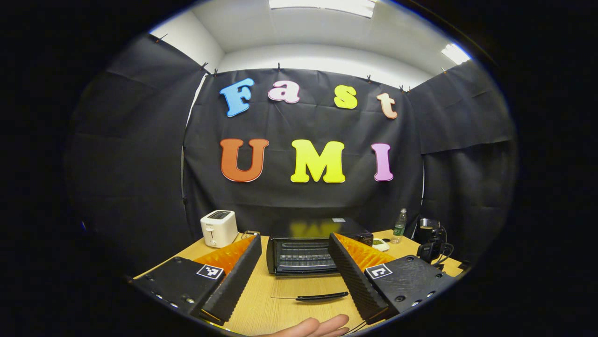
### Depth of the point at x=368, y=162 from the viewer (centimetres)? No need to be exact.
89

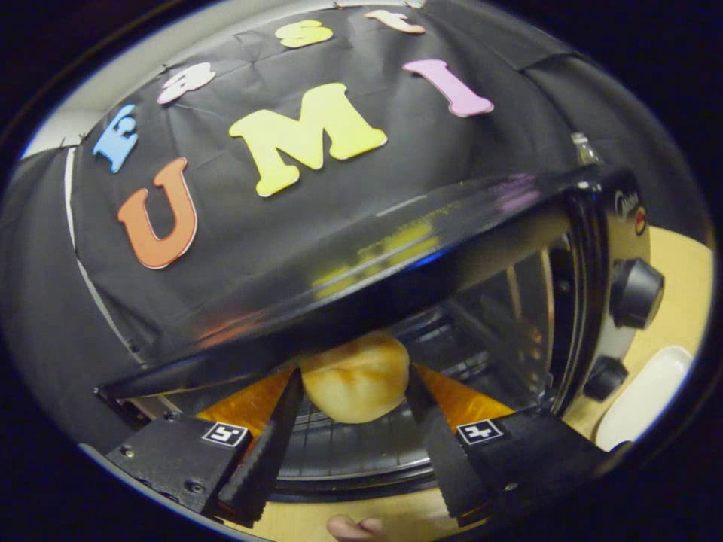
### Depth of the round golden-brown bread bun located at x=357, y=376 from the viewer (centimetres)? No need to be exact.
11

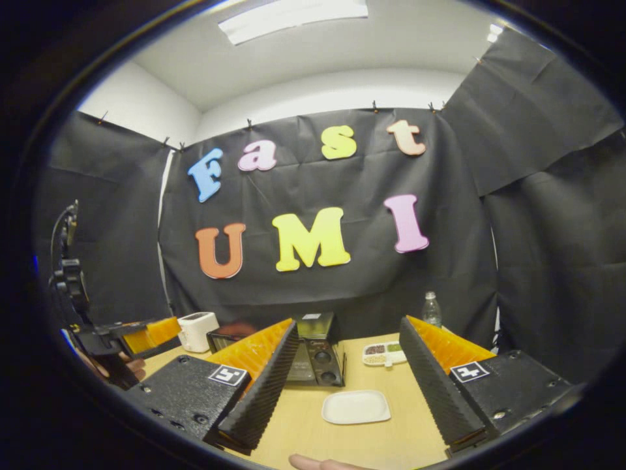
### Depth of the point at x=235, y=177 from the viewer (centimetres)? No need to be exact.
110

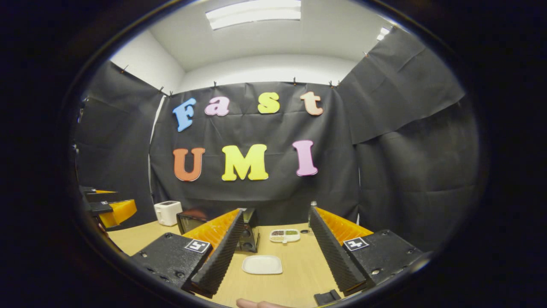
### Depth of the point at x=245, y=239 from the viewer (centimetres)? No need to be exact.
44

